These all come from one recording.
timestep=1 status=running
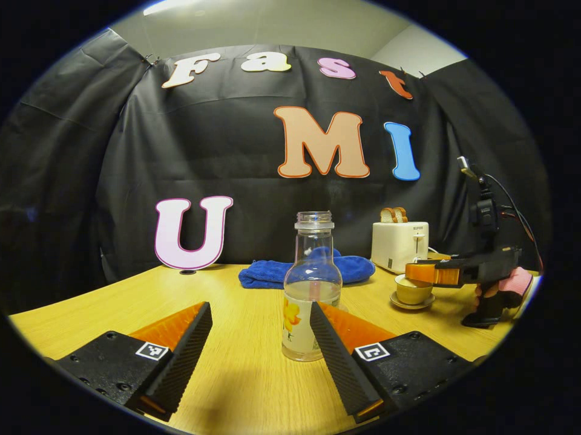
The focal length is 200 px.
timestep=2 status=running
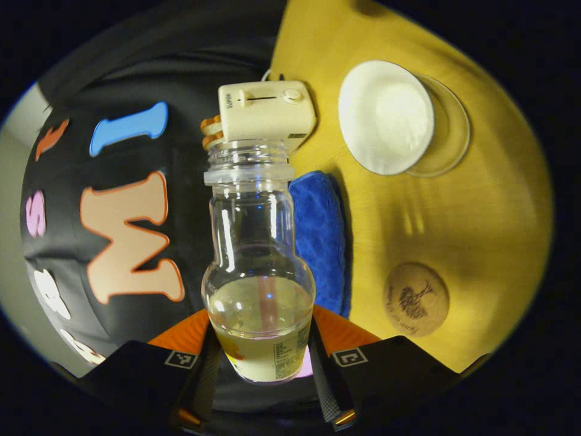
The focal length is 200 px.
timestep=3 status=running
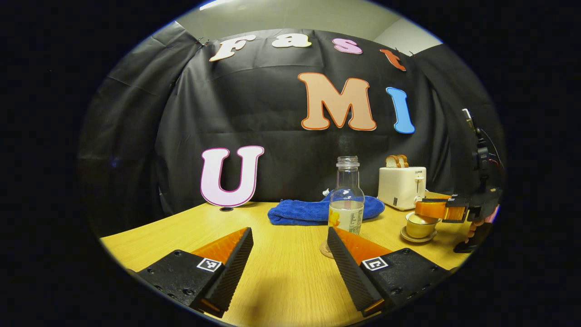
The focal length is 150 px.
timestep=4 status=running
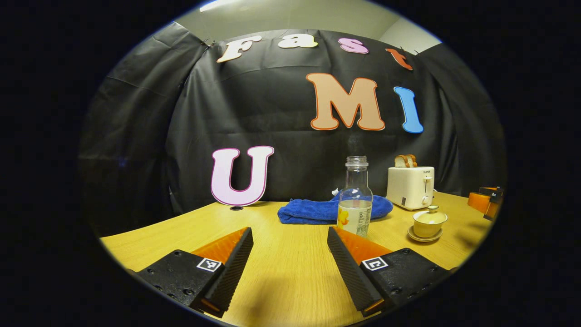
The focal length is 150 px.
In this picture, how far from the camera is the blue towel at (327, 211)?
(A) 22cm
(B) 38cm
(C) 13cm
(B)
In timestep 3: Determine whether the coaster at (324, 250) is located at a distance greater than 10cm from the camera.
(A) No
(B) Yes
(B)
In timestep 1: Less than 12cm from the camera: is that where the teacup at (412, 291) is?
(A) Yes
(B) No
(B)
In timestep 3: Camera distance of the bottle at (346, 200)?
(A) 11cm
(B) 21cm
(B)
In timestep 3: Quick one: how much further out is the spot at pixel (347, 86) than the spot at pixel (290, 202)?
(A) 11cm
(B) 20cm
(A)
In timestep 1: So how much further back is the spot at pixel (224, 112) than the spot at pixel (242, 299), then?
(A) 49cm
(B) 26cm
(B)
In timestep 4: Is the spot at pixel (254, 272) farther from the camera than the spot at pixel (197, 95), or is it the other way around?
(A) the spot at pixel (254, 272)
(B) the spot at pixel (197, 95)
(B)
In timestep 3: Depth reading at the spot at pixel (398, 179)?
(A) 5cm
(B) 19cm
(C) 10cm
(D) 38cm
(D)
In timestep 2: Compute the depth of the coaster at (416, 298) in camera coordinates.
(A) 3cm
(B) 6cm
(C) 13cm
(C)
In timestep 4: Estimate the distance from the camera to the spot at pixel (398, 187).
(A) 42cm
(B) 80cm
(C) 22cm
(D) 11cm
(A)
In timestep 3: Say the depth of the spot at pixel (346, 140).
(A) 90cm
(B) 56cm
(B)
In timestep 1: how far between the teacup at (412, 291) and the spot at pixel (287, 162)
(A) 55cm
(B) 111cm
(A)
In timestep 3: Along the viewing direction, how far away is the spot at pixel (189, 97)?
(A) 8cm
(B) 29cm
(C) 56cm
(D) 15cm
(C)
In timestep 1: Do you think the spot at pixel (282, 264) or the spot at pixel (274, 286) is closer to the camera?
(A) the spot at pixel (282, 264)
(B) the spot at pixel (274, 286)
(B)
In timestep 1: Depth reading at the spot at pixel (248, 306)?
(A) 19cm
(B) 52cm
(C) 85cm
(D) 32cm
(D)
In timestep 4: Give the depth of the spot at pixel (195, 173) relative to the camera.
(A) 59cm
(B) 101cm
(A)
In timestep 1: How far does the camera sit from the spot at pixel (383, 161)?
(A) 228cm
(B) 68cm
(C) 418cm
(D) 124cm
(B)
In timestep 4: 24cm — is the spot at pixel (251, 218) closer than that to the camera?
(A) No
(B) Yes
(A)
